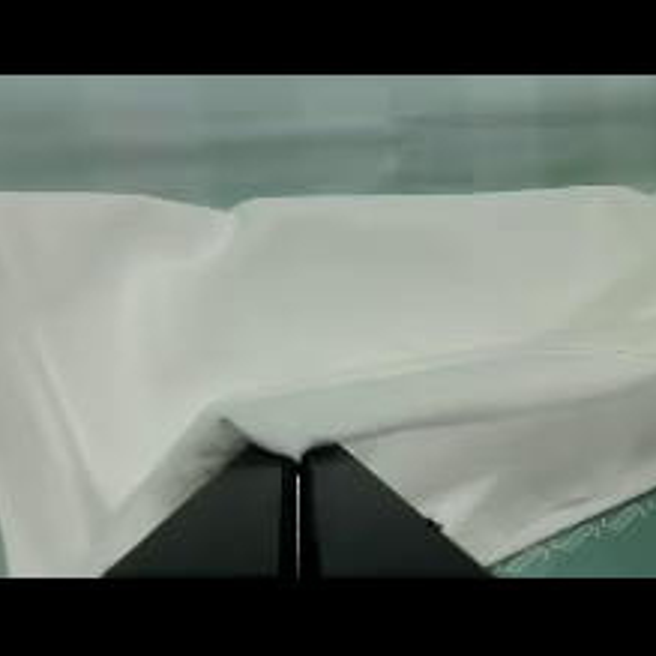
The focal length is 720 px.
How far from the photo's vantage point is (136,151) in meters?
0.23

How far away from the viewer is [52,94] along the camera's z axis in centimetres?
21.7

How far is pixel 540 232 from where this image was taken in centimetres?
32.0

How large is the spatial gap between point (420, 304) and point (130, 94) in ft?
0.44

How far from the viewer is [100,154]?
225mm

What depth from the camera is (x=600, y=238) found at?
33.5 cm

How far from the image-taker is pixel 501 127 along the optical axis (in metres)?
0.31

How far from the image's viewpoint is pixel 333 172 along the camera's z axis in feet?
0.88

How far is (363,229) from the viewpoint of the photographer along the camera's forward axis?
0.28m

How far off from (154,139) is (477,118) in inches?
5.42

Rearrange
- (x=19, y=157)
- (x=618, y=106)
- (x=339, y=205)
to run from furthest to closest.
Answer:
1. (x=618, y=106)
2. (x=339, y=205)
3. (x=19, y=157)

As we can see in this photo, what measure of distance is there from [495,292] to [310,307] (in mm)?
87

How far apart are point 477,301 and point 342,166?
82mm

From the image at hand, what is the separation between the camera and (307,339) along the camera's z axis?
264 mm

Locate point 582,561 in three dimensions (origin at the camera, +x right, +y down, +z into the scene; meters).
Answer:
(0.122, 0.112, 0.346)

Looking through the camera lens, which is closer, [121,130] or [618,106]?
[121,130]

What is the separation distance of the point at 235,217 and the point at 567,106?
0.552 ft

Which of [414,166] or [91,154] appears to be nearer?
[91,154]

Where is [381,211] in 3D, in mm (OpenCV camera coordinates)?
(21, -45, 280)

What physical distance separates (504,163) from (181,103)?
0.14 meters

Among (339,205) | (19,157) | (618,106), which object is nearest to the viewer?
(19,157)

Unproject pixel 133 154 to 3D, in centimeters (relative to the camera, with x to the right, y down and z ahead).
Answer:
(-6.3, -5.6, 23.0)

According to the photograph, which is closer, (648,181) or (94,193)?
(94,193)
